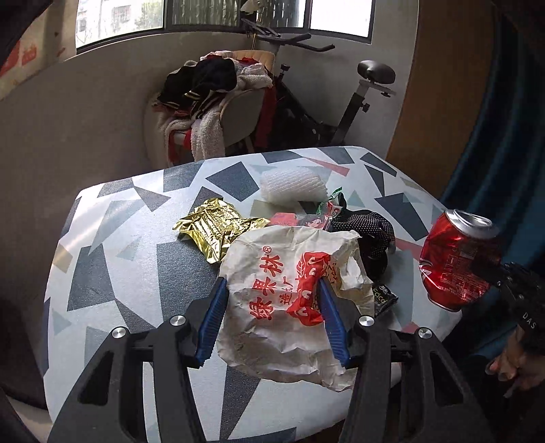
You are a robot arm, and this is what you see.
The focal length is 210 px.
Would you say the small black sachet at (383,296) or the black dotted cloth at (371,232) is farther from the camera? Answer: The black dotted cloth.
From the camera's point of view, how much farther is the gold foil wrapper at (218,228) than the point at (177,391)? Answer: About 27.2 cm.
The patterned table at (119,273) is how far from the camera? Answer: About 26.6 cm.
What's the camera's distance to the exercise bike at (351,110)? Answer: About 93.1 cm.
From where the camera stands, is the point at (142,285) or the crumpled white paper bag at (279,307) closer? Answer: The crumpled white paper bag at (279,307).
